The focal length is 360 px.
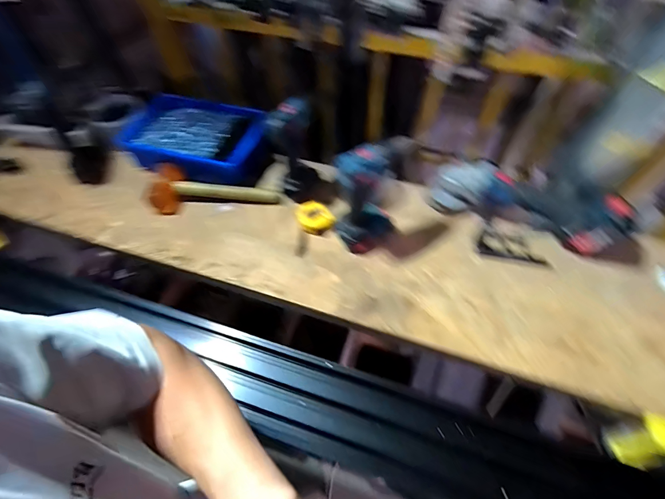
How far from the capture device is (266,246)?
2.479ft

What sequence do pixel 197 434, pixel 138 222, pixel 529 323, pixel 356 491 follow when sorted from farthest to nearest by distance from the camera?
pixel 356 491
pixel 138 222
pixel 529 323
pixel 197 434

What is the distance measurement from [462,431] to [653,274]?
502 millimetres

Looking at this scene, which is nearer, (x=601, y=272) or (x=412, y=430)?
(x=412, y=430)

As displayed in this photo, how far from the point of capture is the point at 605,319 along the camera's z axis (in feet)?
2.111

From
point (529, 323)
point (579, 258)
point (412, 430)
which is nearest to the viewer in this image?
point (412, 430)

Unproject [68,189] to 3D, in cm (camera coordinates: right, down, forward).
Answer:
(-66.3, -15.2, 89.3)

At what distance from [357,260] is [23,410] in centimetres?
57.2

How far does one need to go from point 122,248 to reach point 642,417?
3.316ft

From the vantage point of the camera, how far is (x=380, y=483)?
124.3 cm

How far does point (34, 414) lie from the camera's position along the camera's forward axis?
9.09 inches

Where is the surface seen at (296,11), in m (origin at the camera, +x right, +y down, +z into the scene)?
(-0.078, -0.522, 0.780)

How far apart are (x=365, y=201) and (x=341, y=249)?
0.110m

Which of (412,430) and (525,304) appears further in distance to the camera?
(525,304)

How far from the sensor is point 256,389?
0.590 metres

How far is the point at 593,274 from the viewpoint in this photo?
69.3 cm

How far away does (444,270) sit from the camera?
0.710 metres

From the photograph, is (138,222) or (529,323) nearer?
(529,323)

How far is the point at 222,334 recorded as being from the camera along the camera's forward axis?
64.1 cm

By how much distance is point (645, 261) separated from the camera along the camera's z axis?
0.700 metres

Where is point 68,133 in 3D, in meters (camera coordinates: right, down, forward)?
(-0.664, -0.292, 0.896)

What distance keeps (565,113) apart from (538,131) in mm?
133

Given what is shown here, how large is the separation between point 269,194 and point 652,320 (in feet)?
2.573
